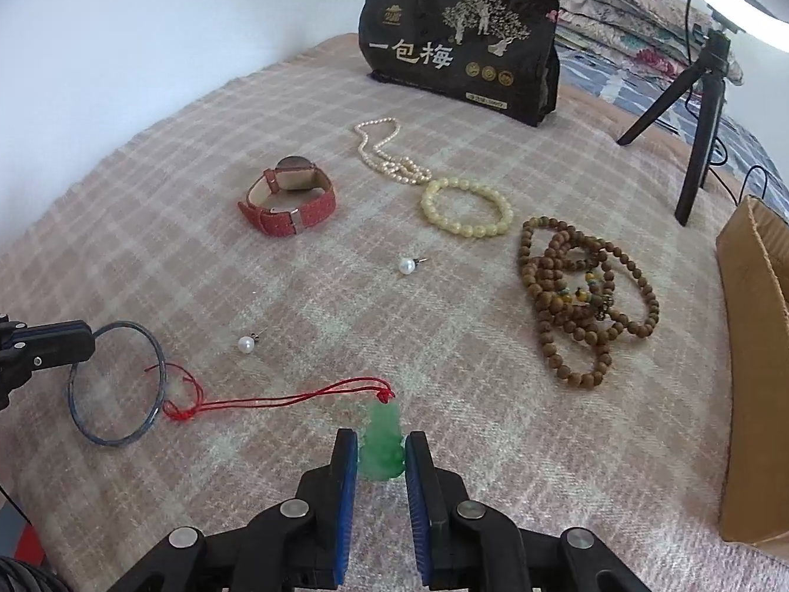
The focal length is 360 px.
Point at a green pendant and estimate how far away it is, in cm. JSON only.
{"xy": [383, 445], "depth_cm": 12.3}
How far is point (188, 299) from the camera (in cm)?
19.4
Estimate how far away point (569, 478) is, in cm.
13.0
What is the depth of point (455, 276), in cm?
18.7
